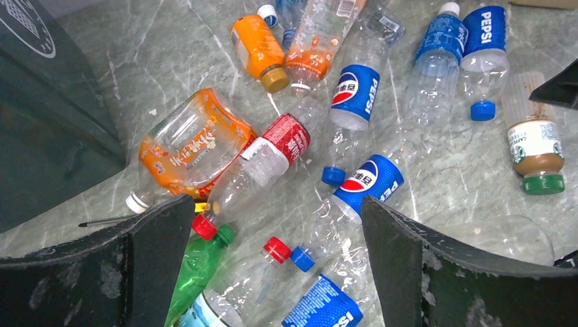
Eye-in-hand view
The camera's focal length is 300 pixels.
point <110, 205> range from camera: 41.9 cm
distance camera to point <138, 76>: 49.0 cm
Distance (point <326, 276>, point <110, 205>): 31.9 cm
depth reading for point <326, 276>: 37.5 cm
